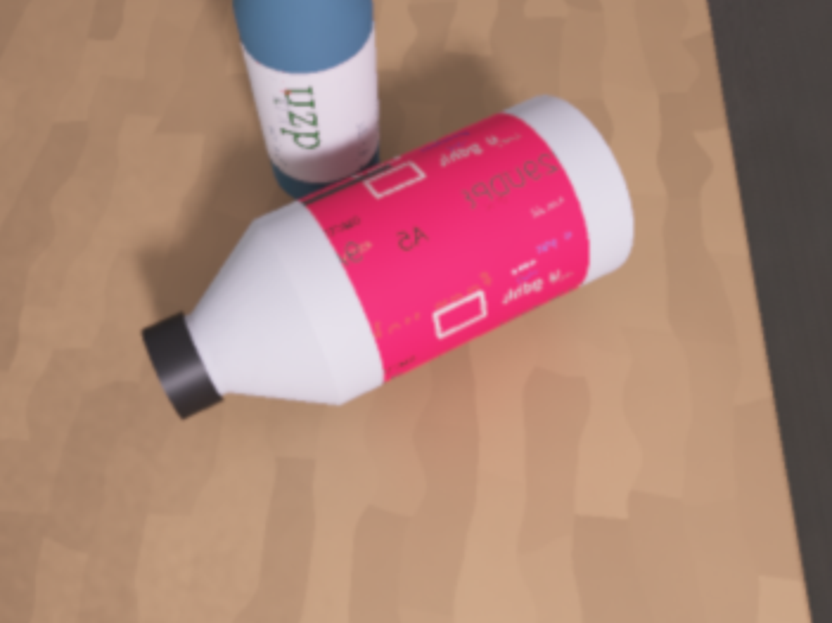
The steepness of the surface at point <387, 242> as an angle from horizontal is 15°.
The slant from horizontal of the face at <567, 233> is 51°.
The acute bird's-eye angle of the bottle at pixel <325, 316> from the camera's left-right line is 29°.
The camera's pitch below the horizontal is 63°.
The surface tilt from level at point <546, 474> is 0°.
